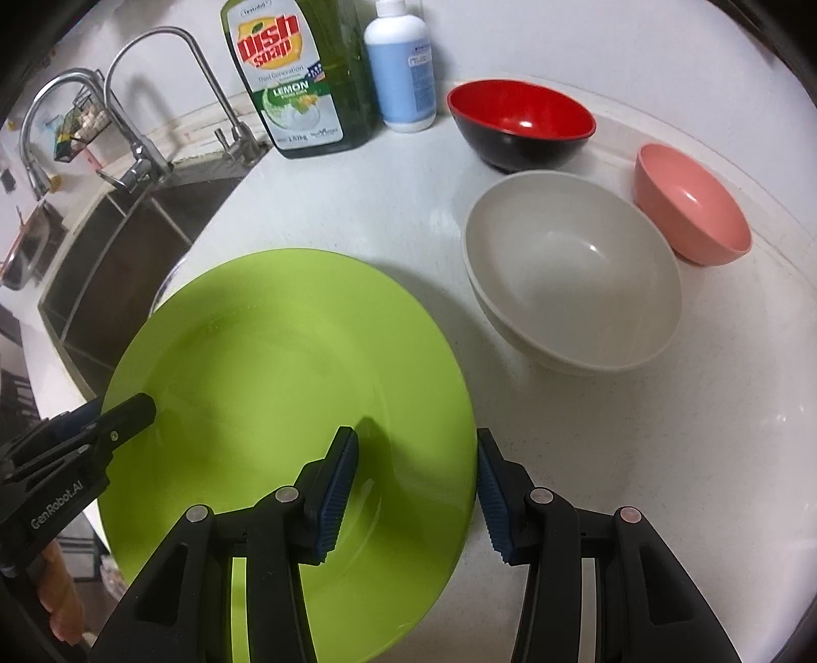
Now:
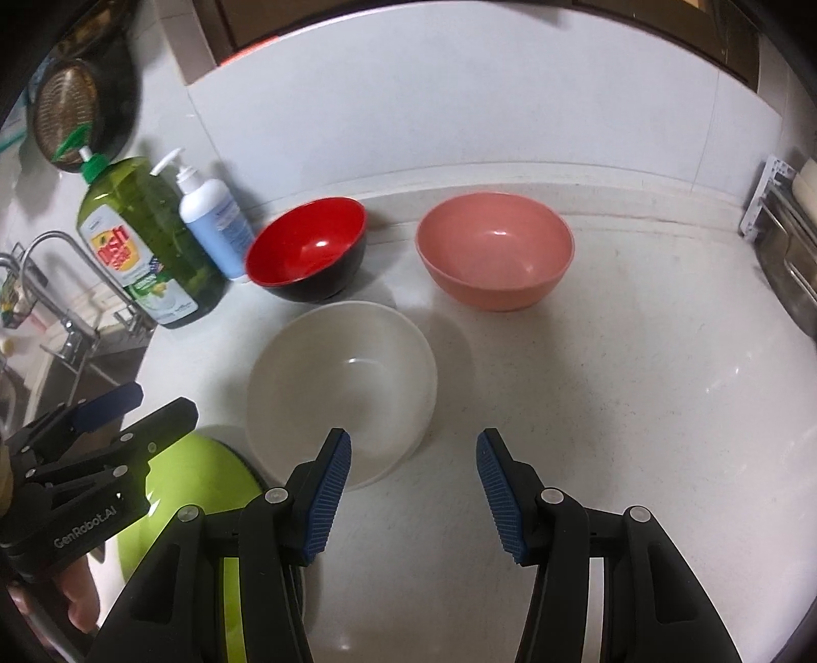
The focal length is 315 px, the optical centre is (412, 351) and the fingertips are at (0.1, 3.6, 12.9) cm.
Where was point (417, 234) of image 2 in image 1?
[640, 155]
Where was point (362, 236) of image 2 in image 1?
[586, 136]
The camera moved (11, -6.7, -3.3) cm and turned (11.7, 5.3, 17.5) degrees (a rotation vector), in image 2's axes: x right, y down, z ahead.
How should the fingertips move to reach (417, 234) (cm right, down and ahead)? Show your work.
Match in image 1: (640, 155)
Lens distortion: too large to triangulate
Depth by eye ≈ 24.0 cm
Right of the camera ≈ 0.4 cm
Down from the camera ≈ -9.4 cm
From the fingertips = (right, down, depth) − fingertips = (0.4, -9.4, 24.0) − (0.1, 3.6, 12.9) = (0.3, -13.0, 11.1) cm
Between the fingers? no
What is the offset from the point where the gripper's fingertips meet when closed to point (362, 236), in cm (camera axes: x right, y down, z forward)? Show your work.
Match in image 1: (586, 136)
Lens distortion: too large to triangulate
Depth by eye ≈ 24.2 cm
Right of the camera ≈ -4.1 cm
Down from the camera ≈ -9.4 cm
From the fingertips = (right, down, depth) − fingertips = (-4.1, -9.4, 24.2) − (0.1, 3.6, 12.9) = (-4.2, -13.0, 11.3) cm
Between the fingers? no
